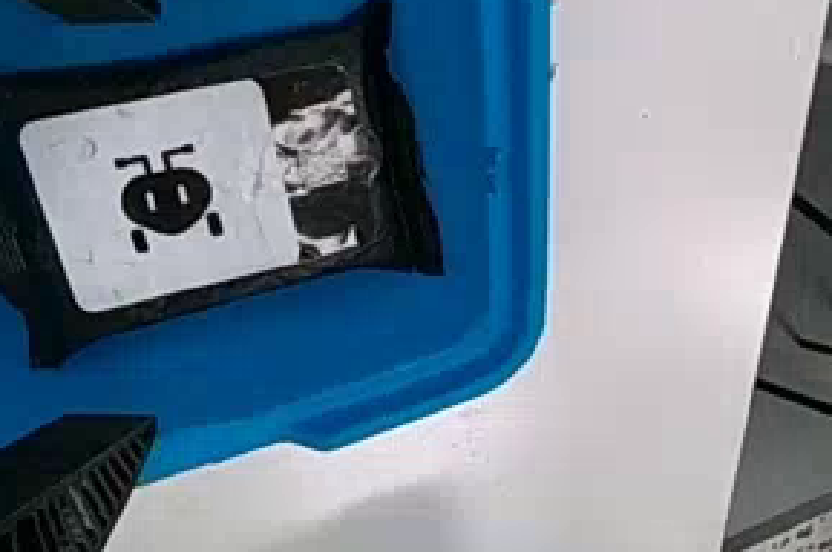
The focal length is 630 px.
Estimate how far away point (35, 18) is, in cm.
17.6
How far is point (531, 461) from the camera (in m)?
0.34
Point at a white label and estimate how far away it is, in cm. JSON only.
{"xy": [154, 171], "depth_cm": 18.4}
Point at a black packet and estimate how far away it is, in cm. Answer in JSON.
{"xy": [191, 179], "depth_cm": 18.8}
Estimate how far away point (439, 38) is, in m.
0.17
